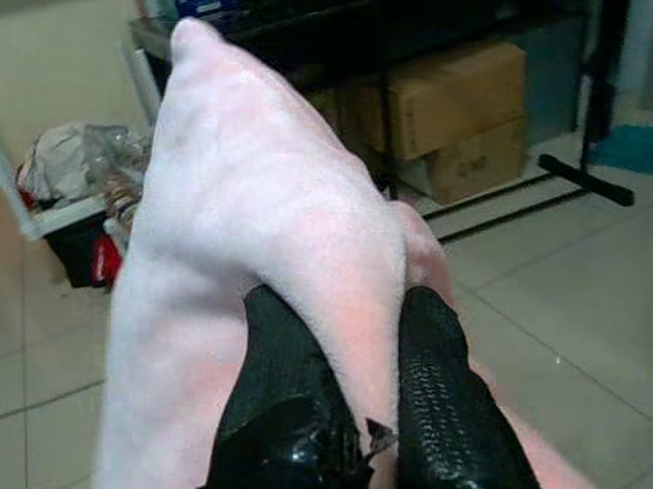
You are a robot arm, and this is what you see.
Which sits further from the lens, the spot at pixel (365, 309) or the spot at pixel (23, 469)? -> spot at pixel (23, 469)
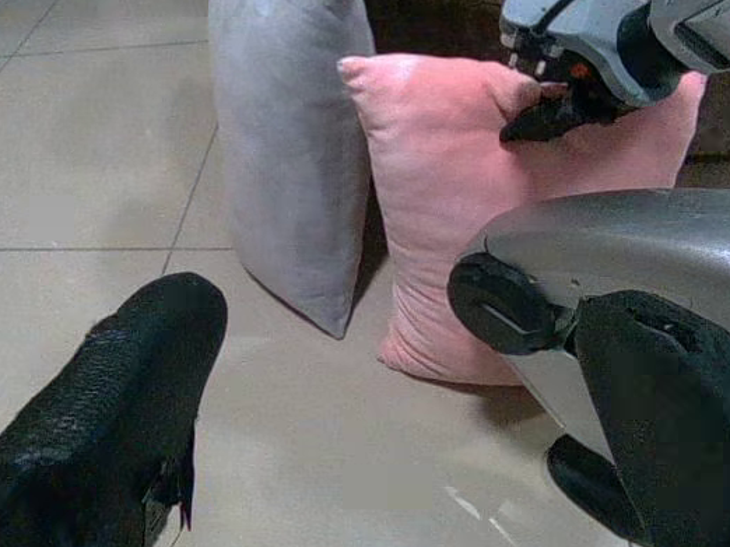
Which sits further from the lens, the spot at pixel (518, 150) or the spot at pixel (129, 372)? -> spot at pixel (518, 150)
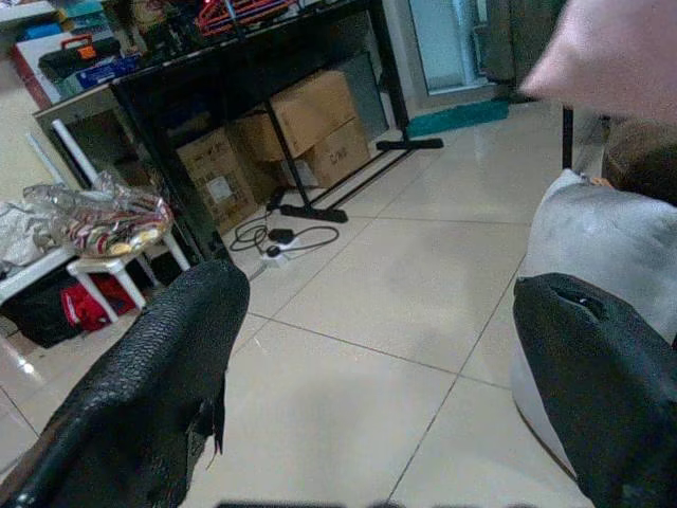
Which sits further from the lens, the spot at pixel (23, 413) or the spot at pixel (236, 294)? -> spot at pixel (23, 413)
